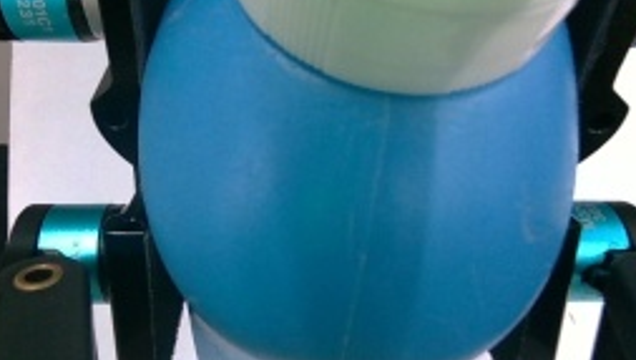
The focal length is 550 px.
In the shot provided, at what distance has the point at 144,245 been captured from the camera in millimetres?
76

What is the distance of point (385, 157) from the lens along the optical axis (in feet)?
0.16

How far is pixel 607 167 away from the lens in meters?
0.34

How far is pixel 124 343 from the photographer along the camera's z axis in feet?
0.27

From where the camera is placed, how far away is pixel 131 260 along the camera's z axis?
0.251 feet

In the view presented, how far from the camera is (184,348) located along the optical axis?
0.27m

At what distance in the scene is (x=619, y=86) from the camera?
362 mm

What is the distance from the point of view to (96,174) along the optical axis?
298 mm

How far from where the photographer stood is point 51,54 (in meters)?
0.33
